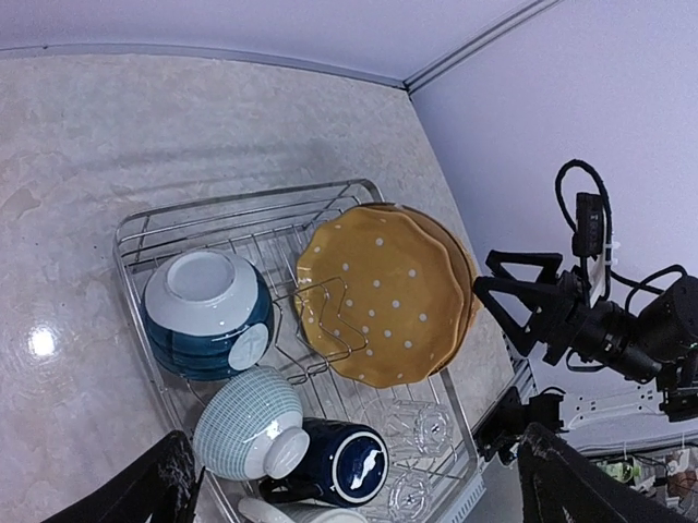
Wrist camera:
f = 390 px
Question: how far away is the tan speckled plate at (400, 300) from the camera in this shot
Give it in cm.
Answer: 39.4

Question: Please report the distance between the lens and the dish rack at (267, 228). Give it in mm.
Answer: 470

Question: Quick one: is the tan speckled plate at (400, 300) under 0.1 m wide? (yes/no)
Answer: No.

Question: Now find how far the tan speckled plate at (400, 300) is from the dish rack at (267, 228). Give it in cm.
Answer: 19.0

